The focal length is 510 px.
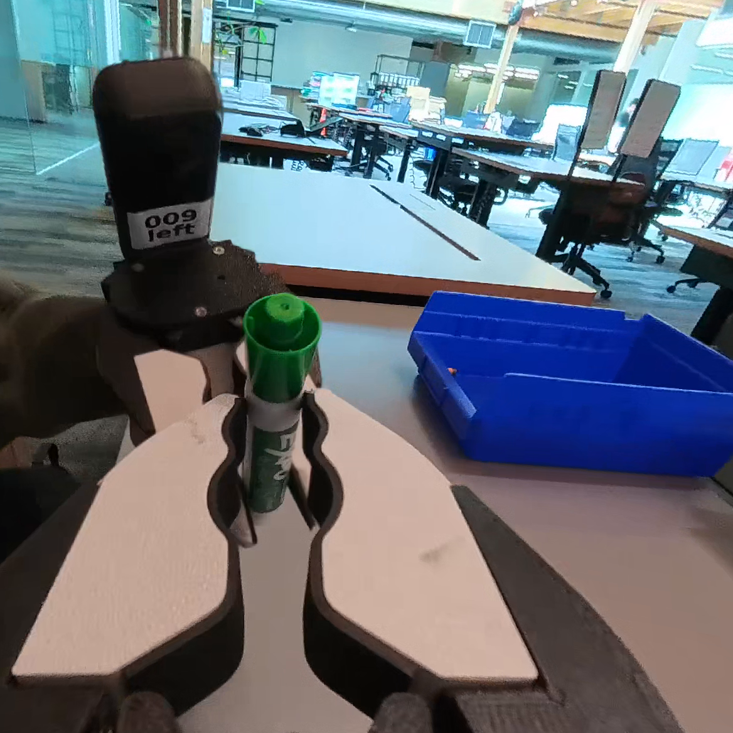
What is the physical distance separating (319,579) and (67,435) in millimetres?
1628

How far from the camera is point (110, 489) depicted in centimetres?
8.4

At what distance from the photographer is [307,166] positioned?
12.297ft

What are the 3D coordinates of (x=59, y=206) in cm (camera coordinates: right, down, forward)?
(-242.0, -124.7, 375.6)

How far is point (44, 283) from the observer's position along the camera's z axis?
8.034ft

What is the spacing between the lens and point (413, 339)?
0.643 metres

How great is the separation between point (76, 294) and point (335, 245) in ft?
6.497

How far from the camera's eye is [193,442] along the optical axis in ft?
0.328

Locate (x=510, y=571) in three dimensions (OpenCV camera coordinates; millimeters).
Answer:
(21, 32, 80)

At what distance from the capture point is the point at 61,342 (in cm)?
30.1

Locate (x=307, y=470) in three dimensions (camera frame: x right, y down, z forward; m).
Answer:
(-0.023, 0.039, 0.183)

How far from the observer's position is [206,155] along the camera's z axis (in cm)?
19.9

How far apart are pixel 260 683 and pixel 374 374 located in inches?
16.66

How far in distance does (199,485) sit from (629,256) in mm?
5977

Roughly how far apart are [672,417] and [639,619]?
0.206 metres

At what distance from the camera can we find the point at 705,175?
573.7 centimetres

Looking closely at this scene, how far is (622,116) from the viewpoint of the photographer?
4096 mm
